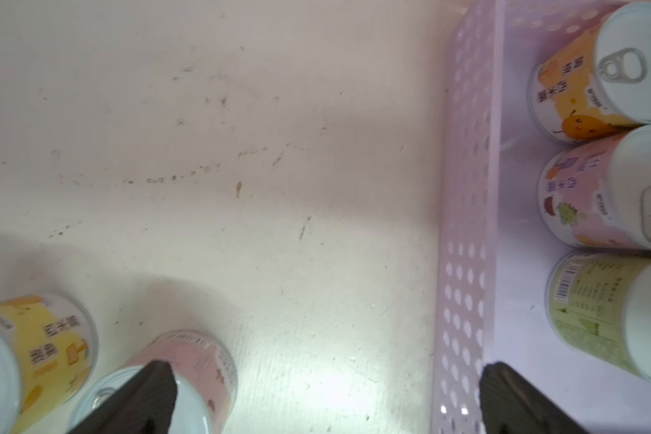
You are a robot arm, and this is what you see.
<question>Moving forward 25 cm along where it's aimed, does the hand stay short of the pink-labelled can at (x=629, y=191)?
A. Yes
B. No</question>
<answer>B</answer>
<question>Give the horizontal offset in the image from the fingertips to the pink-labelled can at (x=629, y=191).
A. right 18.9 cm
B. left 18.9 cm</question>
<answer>A</answer>
